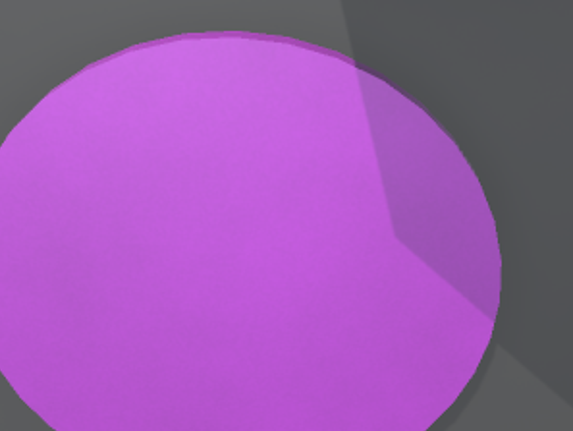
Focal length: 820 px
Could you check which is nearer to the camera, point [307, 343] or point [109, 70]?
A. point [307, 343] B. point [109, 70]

B.

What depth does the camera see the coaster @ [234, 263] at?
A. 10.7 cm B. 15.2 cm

B.

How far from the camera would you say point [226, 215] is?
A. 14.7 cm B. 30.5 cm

A.

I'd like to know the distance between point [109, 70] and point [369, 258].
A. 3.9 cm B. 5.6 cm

B.

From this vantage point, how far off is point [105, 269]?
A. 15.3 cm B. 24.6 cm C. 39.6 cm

A.

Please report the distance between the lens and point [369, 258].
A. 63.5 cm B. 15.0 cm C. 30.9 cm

B.

